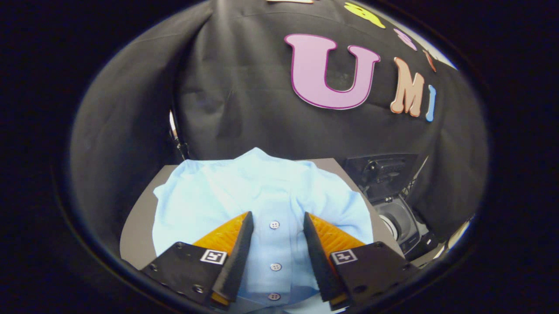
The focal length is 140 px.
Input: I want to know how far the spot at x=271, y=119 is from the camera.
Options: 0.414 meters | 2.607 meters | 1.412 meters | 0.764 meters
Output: 0.414 meters
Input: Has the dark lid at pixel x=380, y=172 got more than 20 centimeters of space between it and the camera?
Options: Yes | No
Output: Yes
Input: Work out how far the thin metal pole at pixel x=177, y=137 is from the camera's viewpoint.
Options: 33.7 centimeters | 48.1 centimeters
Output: 33.7 centimeters
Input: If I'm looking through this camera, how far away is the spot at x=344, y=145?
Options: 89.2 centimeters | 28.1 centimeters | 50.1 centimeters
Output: 50.1 centimeters
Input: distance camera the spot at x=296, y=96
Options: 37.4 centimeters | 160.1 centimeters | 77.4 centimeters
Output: 37.4 centimeters
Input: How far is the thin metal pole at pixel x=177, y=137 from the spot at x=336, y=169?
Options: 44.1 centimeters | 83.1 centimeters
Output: 44.1 centimeters
